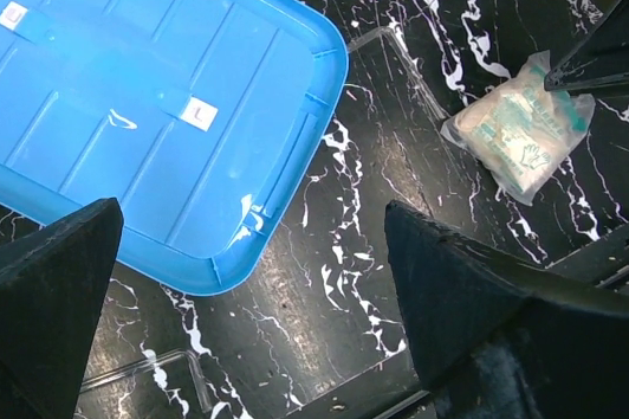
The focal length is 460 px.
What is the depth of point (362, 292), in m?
0.355
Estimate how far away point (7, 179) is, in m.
0.318
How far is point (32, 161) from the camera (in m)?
0.322
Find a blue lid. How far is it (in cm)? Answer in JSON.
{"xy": [73, 56], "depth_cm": 33.9}
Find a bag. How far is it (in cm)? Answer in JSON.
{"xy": [523, 128], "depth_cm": 37.7}
